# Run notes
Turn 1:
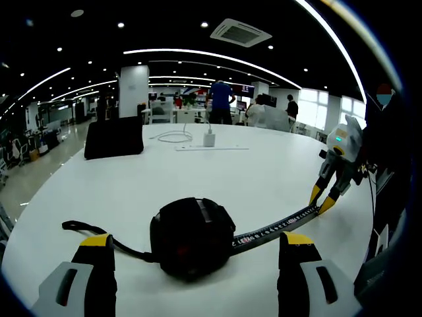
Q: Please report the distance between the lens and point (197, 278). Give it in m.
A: 0.124
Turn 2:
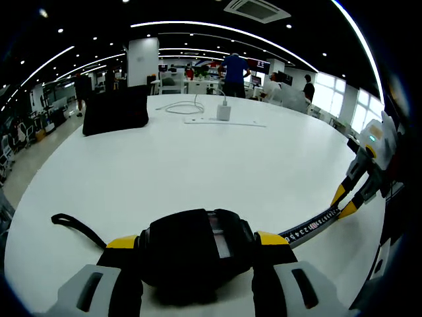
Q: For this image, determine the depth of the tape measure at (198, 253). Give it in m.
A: 0.059
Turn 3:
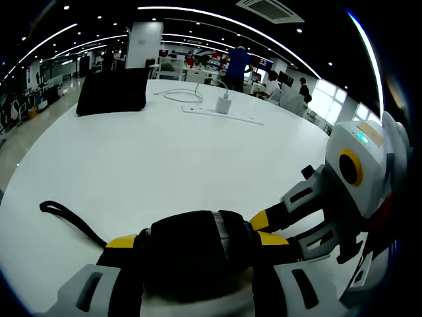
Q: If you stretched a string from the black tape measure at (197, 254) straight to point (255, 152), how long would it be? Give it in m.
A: 0.283
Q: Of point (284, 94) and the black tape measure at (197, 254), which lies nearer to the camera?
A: black tape measure at (197, 254)
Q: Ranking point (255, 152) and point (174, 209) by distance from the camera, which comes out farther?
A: point (255, 152)
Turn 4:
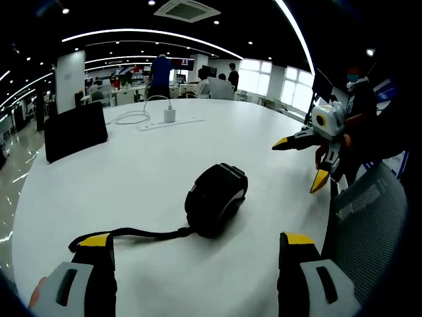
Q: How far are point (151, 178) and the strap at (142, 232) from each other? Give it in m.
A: 0.122
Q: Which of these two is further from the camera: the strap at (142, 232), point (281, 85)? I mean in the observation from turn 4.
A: point (281, 85)
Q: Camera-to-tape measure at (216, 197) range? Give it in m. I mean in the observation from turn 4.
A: 0.147
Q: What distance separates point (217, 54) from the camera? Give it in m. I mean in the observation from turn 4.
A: 4.925
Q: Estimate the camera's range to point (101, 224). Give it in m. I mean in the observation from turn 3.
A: 0.122
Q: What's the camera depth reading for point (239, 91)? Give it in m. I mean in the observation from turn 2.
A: 2.663
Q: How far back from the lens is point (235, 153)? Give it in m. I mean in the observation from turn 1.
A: 0.497
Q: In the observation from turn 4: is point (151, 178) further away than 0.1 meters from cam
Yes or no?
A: yes
